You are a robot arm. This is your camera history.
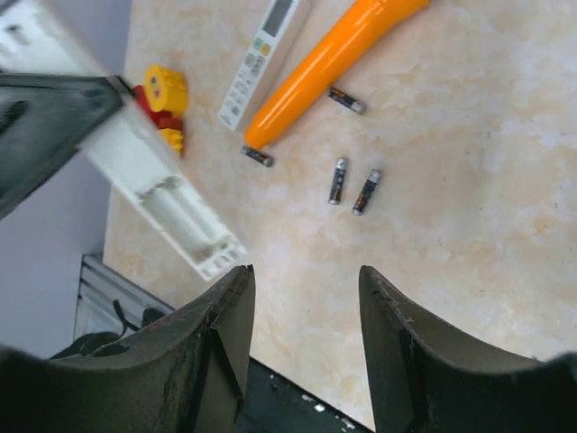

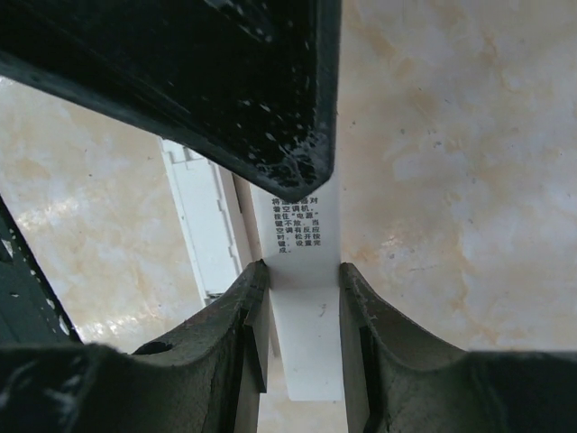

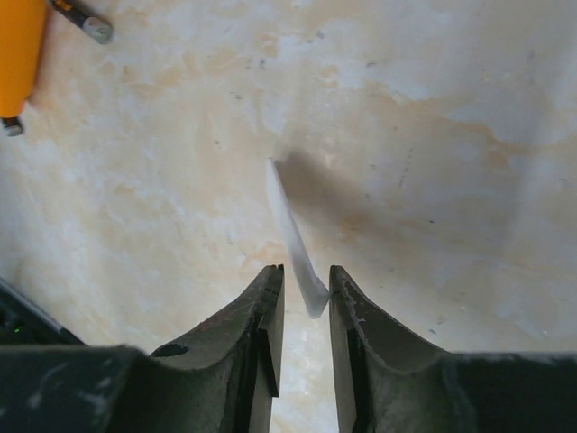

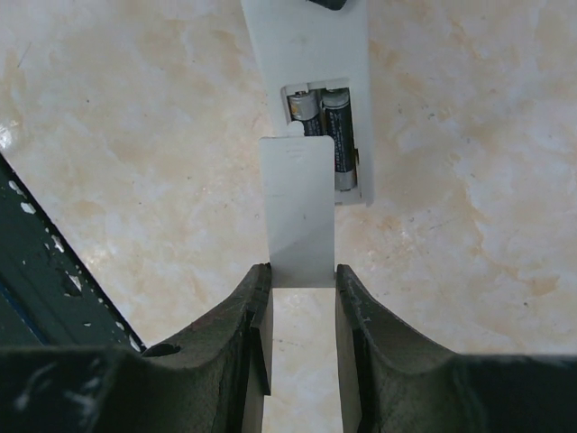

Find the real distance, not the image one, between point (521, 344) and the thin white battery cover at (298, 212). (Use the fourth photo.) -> Close to 0.227 m.
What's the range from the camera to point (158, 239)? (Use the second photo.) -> Its depth is about 0.248 m.
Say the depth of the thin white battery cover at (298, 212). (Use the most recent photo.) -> 0.134 m from the camera.
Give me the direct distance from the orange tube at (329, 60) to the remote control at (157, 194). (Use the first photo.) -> Close to 0.204 m.
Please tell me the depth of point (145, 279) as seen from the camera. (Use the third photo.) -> Depth: 0.266 m.
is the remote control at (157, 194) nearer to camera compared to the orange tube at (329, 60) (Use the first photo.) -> yes
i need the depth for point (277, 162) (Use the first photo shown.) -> Somewhere near 0.408 m.
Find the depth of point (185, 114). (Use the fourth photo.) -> 0.260 m.
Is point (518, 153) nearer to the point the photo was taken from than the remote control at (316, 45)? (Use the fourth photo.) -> no
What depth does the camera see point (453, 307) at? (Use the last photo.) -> Roughly 0.264 m.
